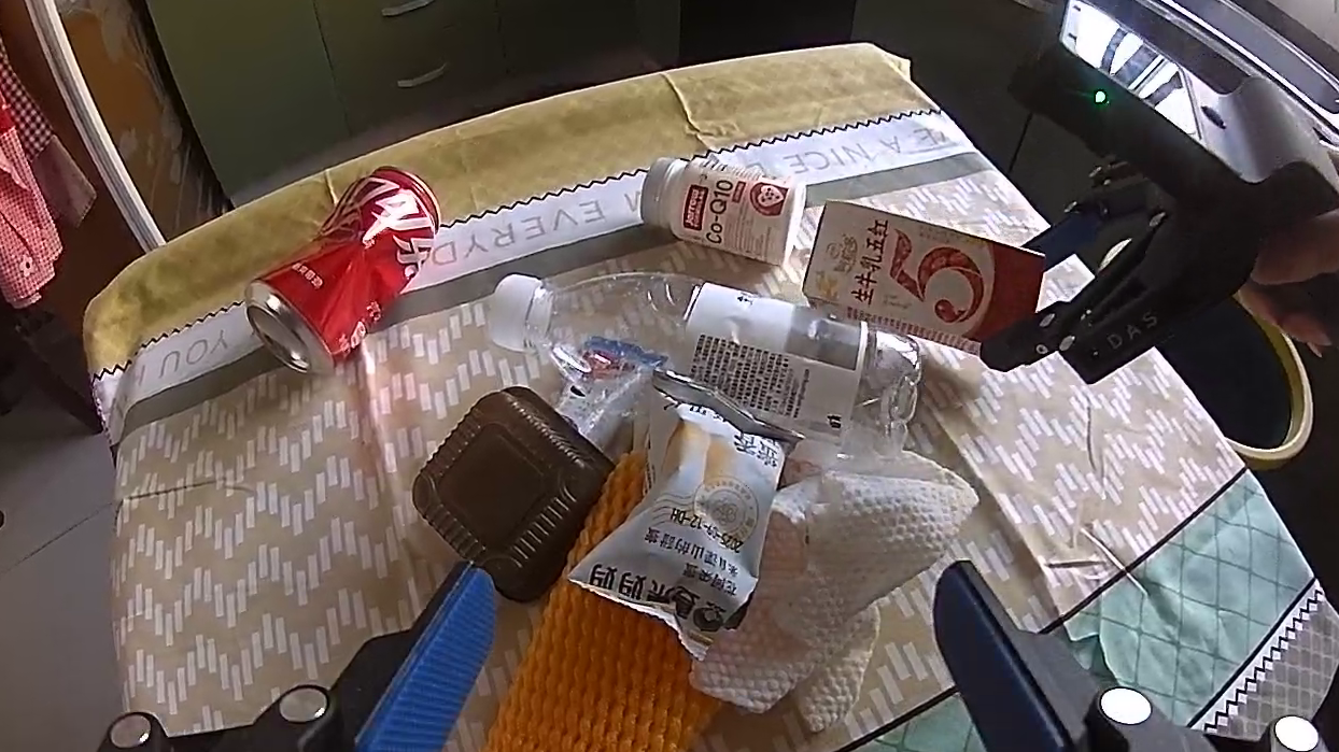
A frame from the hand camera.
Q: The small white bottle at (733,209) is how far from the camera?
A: ~32 cm
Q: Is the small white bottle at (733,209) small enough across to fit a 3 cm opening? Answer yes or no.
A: No
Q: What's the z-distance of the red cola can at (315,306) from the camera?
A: ~26 cm
